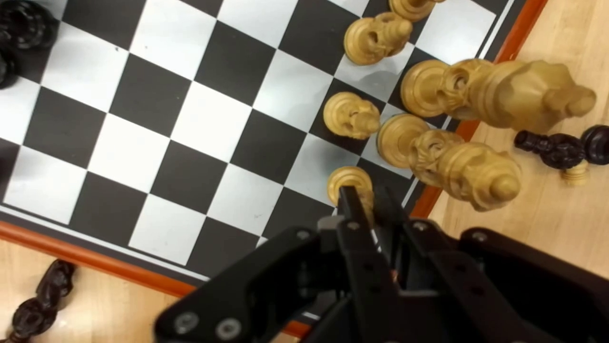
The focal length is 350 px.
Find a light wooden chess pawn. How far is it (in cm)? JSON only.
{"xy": [377, 35], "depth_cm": 17.2}
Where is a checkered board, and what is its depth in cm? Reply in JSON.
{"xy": [172, 151], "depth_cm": 22.4}
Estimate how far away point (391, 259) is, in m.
0.139
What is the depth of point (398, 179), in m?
0.244
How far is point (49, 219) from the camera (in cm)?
22.6
